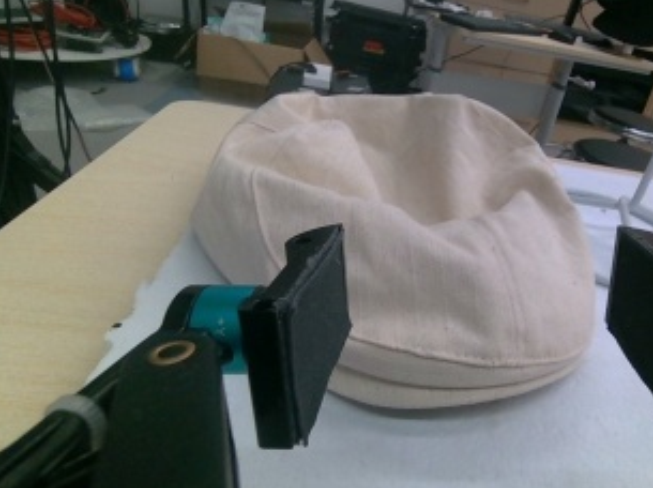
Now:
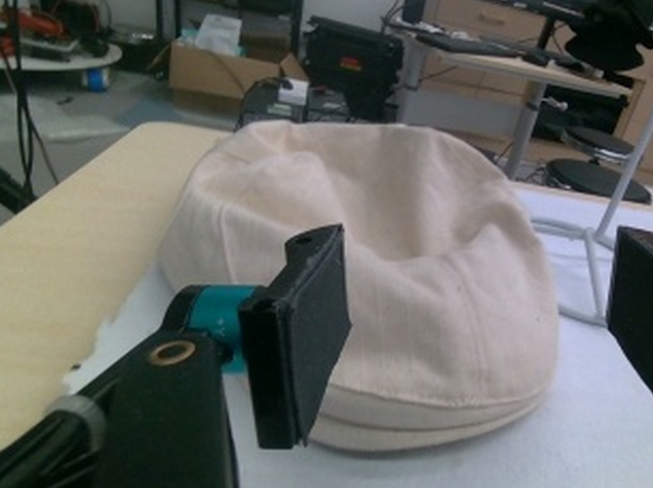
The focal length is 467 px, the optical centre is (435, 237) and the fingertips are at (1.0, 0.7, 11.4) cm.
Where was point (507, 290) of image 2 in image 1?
[542, 253]
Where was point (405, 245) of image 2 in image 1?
[435, 212]
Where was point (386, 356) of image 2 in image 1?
[421, 314]
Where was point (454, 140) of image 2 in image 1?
[485, 107]
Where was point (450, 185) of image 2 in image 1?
[481, 152]
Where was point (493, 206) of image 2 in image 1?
[525, 172]
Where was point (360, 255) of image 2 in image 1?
[392, 214]
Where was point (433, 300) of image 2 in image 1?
[468, 260]
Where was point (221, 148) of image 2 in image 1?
[249, 120]
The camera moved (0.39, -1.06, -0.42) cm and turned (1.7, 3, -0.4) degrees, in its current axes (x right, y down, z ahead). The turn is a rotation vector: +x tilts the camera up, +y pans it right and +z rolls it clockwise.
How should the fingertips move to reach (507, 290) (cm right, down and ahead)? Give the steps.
In image 1: (542, 253)
Lens distortion: small
With the camera's turn undone = (542, 253) rotated by (-1.7, -3, 0.4) degrees = (517, 267)
Parallax in y = 267 - 290 = -23 px
Pixels from centre = 267 - 237 = 30 px
Depth = (focal length × move down - pixels from centre × move ahead) / parallax = (467 × (-1.06) - 30 × (-0.42)) / (-23) = (-495.02 - (-12.6)) / (-23) = -482.42 / (-23) = 21.0 cm
Right of the camera = (x - centre x) × depth / focal length = (507 - 435) × 21.0 / 467 = 3.2 cm
Down from the camera = (y - centre y) × depth / focal length = (290 - 237) × 21.0 / 467 = 2.4 cm
From the fingertips = (right, down, depth) - fingertips = (3.2, 2.4, 21.0) - (1.0, 0.7, 11.4) = (2.2, 1.7, 9.6) cm
Between the fingers? no
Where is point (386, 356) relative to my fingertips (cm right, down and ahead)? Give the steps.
In image 1: (421, 314)
Lens distortion: small
With the camera's turn undone = (421, 314) rotated by (-1.7, -3, 0.4) degrees = (396, 328)
Parallax in y = 328 - 356 = -28 px
Pixels from centre = 328 - 237 = 91 px
Depth = (focal length × move down - pixels from centre × move ahead) / parallax = (467 × (-1.06) - 91 × (-0.42)) / (-28) = (-495.02 - (-38.22)) / (-28) = -456.8 / (-28) = 16.3 cm
Right of the camera = (x - centre x) × depth / focal length = (386 - 435) × 16.3 / 467 = -1.7 cm
Down from the camera = (y - centre y) × depth / focal length = (356 - 237) × 16.3 / 467 = 4.2 cm
From the fingertips = (right, down, depth) - fingertips = (-1.7, 4.2, 16.3) - (1.0, 0.7, 11.4) = (-2.7, 3.5, 4.9) cm
Between the fingers? no
